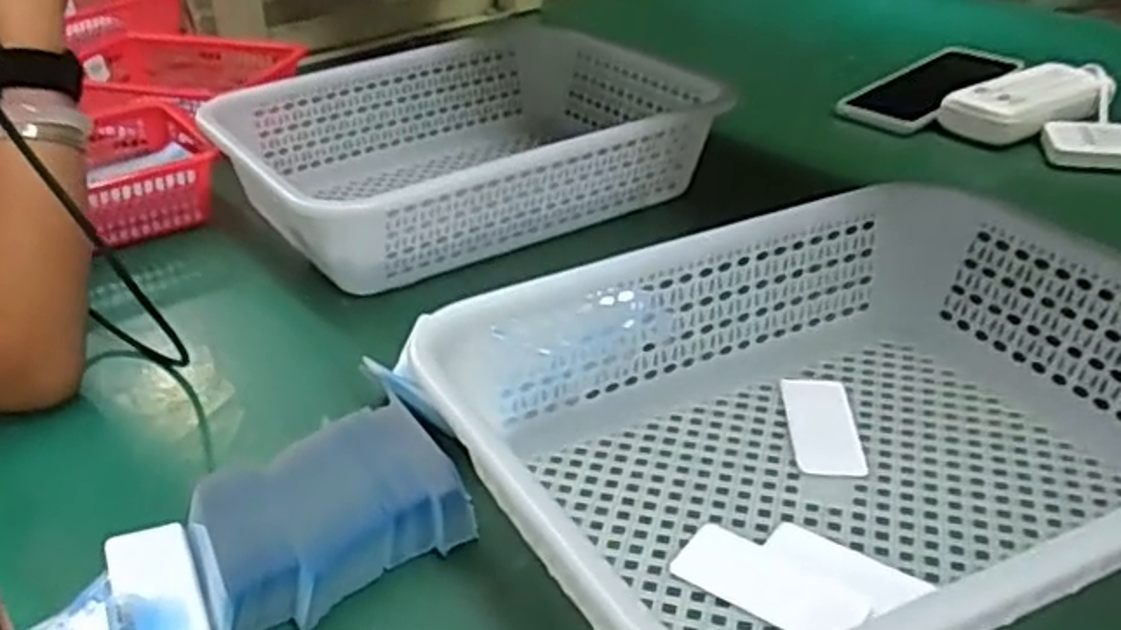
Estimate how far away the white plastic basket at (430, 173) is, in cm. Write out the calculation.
Endpoints: (257, 211), (731, 89)
True size ≈ 38.6 cm
Apparent size = √((731 − 257)² + (211 − 89)²) = 489 px
Focal length ≈ 990 px
Distance from the camera = focal length × true size / apparent size = 990 × 38.6 / 489 = 78.1 cm
